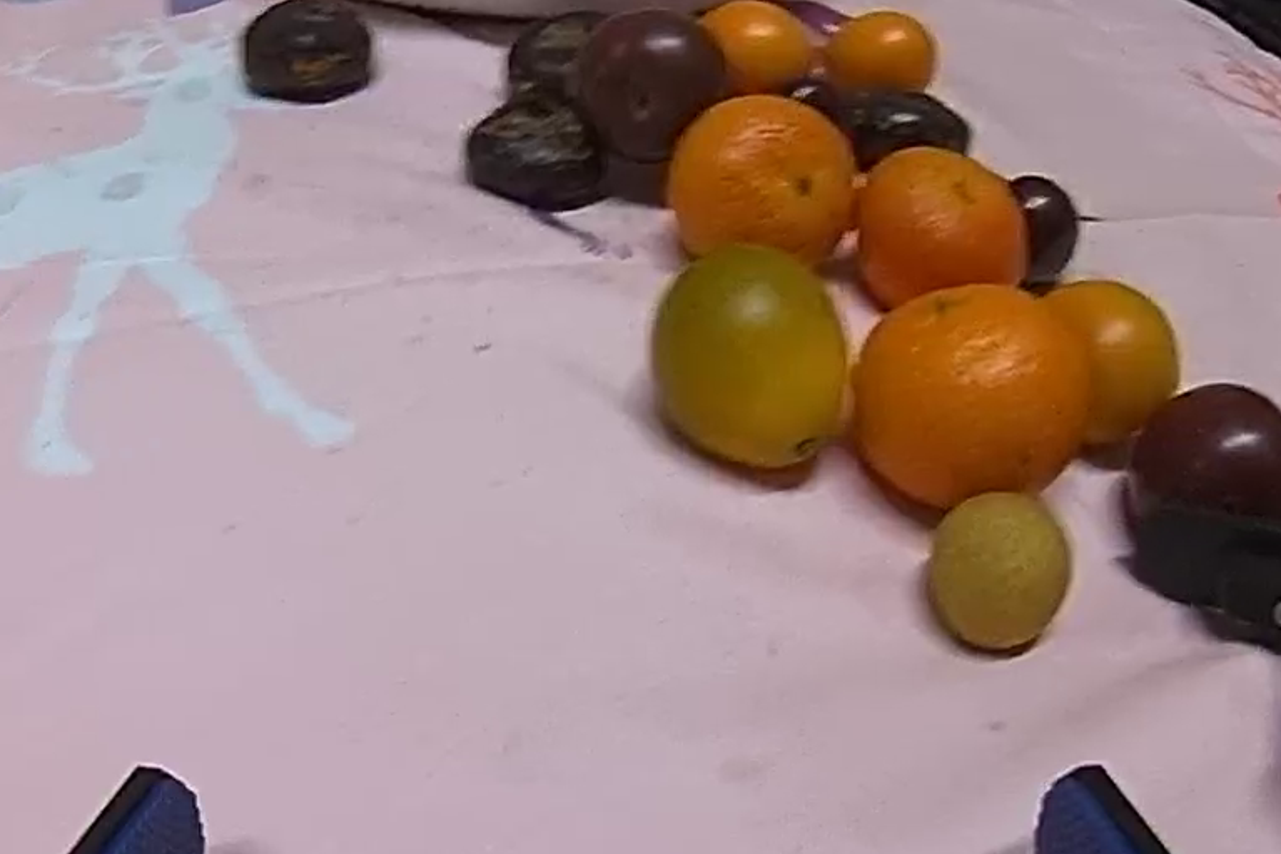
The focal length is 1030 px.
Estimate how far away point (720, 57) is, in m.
0.242
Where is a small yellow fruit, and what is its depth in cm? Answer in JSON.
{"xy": [1006, 560], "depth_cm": 15.6}
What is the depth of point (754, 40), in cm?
28.5
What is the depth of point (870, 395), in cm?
17.9
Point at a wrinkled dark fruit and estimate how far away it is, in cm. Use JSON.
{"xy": [309, 47], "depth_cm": 27.5}
